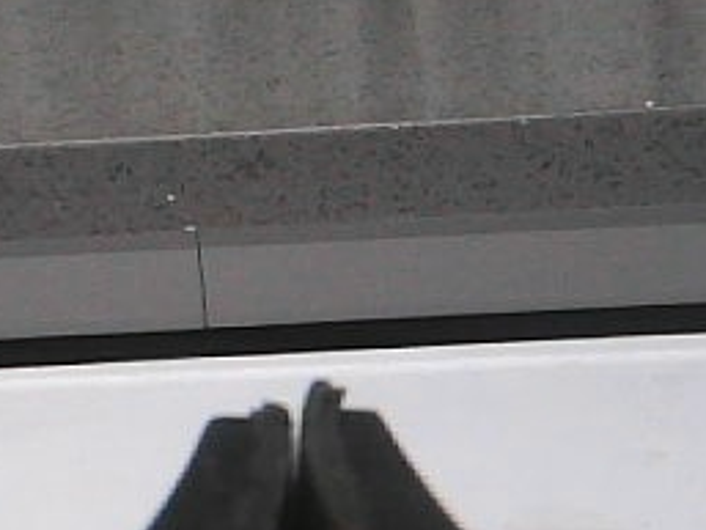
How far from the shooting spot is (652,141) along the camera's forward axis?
19.86 inches

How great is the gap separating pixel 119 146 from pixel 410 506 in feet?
1.383

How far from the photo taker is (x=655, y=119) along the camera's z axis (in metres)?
0.501

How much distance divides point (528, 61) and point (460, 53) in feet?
0.108

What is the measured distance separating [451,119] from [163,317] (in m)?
0.143

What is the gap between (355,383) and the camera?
1.721ft

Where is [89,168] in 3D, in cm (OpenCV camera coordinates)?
(-9.9, -3.6, 50.5)

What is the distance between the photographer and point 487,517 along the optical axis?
1.458ft

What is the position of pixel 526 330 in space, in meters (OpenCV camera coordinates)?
(0.070, 0.026, 0.552)

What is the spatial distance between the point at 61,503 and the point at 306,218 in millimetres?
140

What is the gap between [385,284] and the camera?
0.542 metres

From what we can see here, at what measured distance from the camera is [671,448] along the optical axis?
47.4 cm

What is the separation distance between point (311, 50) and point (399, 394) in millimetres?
169

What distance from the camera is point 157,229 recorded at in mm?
519

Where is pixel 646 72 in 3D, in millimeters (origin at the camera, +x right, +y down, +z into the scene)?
(116, -76, 540)

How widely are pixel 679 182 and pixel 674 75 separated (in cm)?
4.9

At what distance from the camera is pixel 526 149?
50.6 cm

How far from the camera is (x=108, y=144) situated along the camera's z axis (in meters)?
0.501
